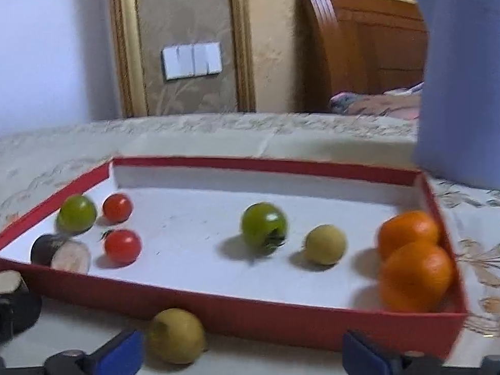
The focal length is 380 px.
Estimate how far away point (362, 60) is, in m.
1.212
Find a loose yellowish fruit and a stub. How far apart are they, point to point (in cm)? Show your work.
Loose yellowish fruit: at (174, 336), depth ≈ 18.0 cm
Stub: at (0, 283), depth ≈ 20.8 cm
Offset across the image ≈ 12.3 cm
Depth offset = 20.8 - 18.0 = 2.8 cm
Distance = √(offset across the image² + depth offset²) = √(12.3² + 2.8²) = 12.6 cm
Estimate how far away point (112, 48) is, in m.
0.897
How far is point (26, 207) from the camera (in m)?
0.392
